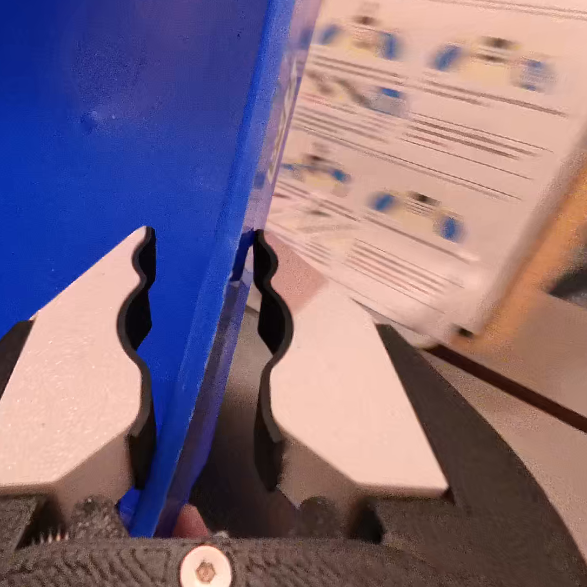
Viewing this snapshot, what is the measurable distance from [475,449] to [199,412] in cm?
6.4

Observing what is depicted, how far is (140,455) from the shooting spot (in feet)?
0.23

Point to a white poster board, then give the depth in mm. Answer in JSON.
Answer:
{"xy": [473, 45], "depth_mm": 438}

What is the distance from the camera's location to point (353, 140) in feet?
1.68

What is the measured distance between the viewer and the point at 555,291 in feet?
5.30

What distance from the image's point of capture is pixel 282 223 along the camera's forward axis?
1.907 ft

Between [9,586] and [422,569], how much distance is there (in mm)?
47

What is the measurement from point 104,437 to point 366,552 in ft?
0.13

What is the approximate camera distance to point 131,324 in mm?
94

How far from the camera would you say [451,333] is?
527 millimetres

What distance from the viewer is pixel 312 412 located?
7.7 centimetres

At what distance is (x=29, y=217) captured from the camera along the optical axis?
187mm

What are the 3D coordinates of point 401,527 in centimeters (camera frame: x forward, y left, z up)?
(6.4, -1.3, -3.1)

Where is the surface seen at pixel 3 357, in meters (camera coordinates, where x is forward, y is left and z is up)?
(0.074, 0.056, -0.012)

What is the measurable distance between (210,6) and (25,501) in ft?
0.66
